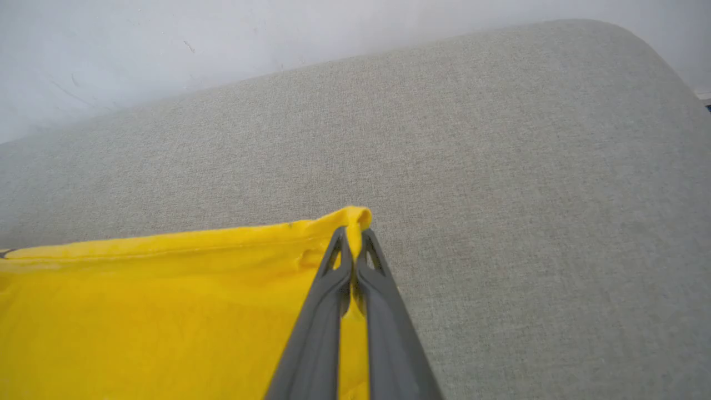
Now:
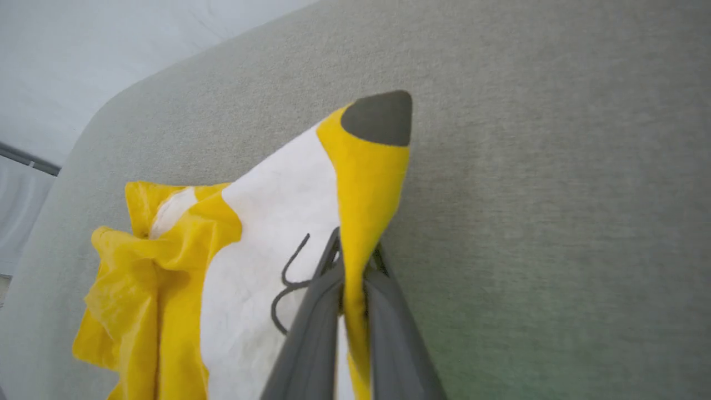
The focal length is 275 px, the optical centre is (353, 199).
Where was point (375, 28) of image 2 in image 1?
[214, 144]
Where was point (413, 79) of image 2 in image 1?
[232, 196]
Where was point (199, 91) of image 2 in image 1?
[60, 183]
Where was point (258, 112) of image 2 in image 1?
[113, 213]
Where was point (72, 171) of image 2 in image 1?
out of view
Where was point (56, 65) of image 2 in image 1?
out of view
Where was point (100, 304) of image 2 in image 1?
out of view
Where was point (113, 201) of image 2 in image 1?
out of view
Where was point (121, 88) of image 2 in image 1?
out of view
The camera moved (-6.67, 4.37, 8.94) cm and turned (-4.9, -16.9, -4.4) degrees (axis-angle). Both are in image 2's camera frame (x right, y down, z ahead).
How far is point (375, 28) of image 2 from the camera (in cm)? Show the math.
Same point in image 1: (214, 144)
Lens distortion: small
Without the rotation = (214, 144) rotated by (4.9, 16.9, 4.4) degrees = (308, 118)
Parallax in y = 118 - 28 = 90 px
Pixels from centre = 118 - 199 = -81 px
Depth = (focal length * move down - pixels from centre * move ahead) / parallax = (275 * 4.37 - (-81) * 8.94) / 90 = (1201.75 - (-724.14)) / 90 = 1925.89 / 90 = 21.4 cm
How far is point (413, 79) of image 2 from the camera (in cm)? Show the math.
Same point in image 1: (232, 196)
Lens distortion: small
Without the rotation = (232, 196) rotated by (4.9, 16.9, 4.4) degrees = (321, 168)
Parallax in x = 321 - 413 = -92 px
Pixels from centre = 321 - 353 = -32 px
Depth = (focal length * move right - pixels from centre * move ahead) / parallax = (275 * (-6.67) - (-32) * 8.94) / (-92) = (-1834.25 - (-286.08)) / (-92) = -1548.17 / (-92) = 16.8 cm
